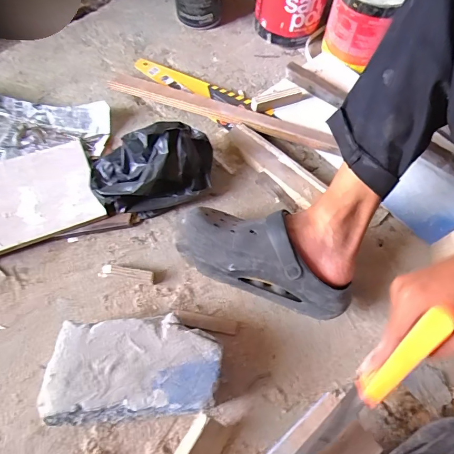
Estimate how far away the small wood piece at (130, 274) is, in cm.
56.5
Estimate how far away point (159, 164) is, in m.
0.556
